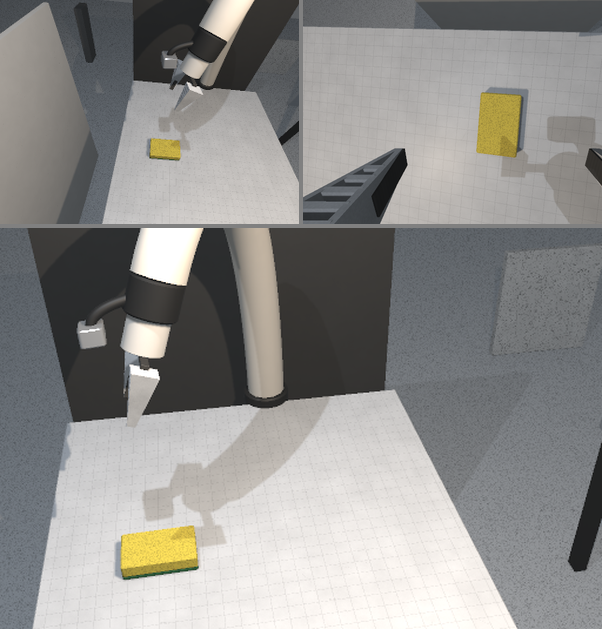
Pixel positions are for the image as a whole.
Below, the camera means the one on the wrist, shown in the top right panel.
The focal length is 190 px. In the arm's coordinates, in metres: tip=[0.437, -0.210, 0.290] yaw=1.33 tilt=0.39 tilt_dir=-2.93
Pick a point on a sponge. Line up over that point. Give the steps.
Sponge: at (499, 123)
Spot straight below the gripper: (507, 120)
Gap right in the image ≈ -0.014 m
Gap up in the image ≈ -0.006 m
Image right, in the arm's axes = (cos(yaw), sin(yaw)) = (cos(1.33), sin(1.33)) = (0.238, 0.971)
Image up, in the arm's axes = (-sin(yaw), cos(yaw)) = (-0.971, 0.238)
Move = gap right × image right + gap up × image up = -0.014 × (0.238, 0.971) + (-0.006) × (-0.971, 0.238) = (0.002, -0.015) m
Target = tip + move = (0.437, -0.210) + (0.002, -0.015) = (0.439, -0.225) m
Distance to move = √(0.002² + (-0.015)²) = 0.015 m
Lined up before moving (within 0.02 m)? 0.015 < 0.02, so yes
